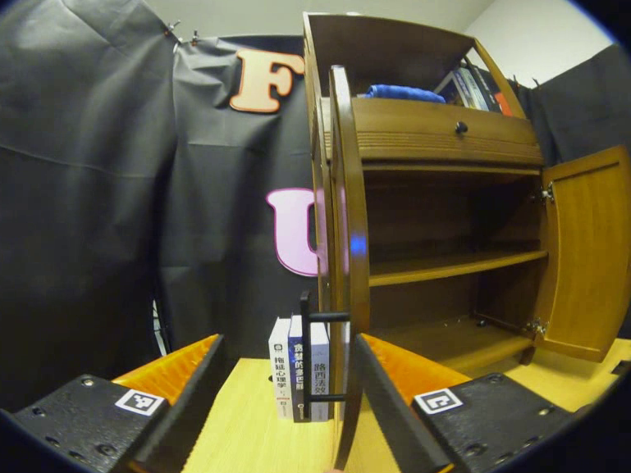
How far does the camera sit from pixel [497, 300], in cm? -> ~63.1 cm
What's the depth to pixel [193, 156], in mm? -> ~583 mm
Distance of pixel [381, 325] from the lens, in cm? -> ~76.6 cm
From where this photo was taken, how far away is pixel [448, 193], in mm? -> ~726 mm
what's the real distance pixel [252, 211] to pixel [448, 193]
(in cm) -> ~58.6 cm
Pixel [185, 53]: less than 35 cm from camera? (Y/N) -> N
